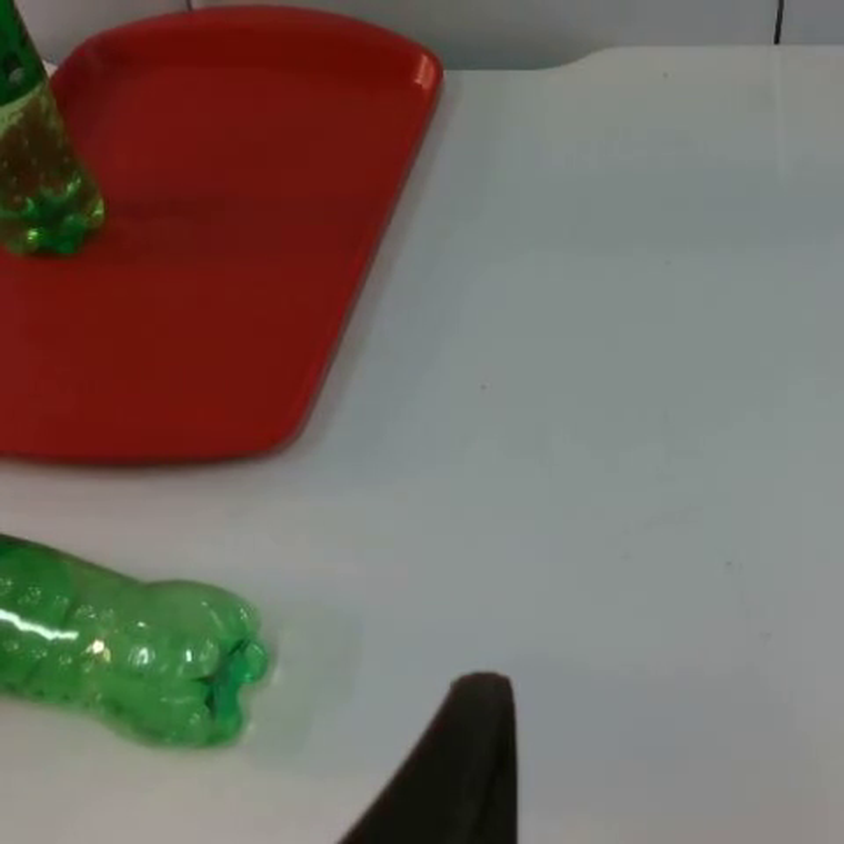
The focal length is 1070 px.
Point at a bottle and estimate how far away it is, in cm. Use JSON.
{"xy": [153, 658], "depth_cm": 39.0}
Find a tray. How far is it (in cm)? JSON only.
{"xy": [248, 139], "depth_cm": 67.2}
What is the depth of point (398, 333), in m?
0.56
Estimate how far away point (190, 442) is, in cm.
51.3
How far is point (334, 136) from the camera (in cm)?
67.1
